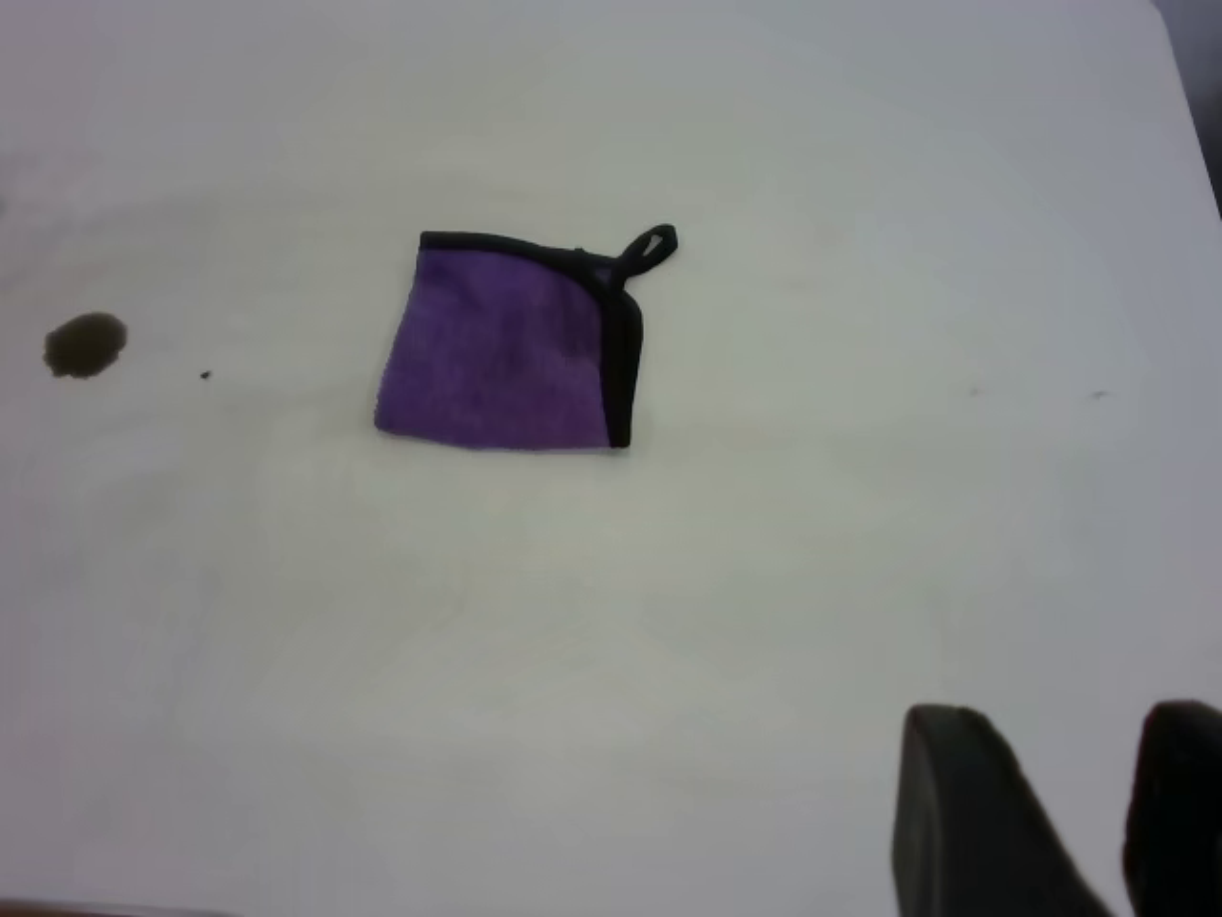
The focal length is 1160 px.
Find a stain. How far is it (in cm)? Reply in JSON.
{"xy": [86, 342], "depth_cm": 56.9}
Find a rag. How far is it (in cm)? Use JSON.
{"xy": [506, 346], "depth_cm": 55.5}
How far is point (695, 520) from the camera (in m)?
0.521
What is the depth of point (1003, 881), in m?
0.091
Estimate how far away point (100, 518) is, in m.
0.519
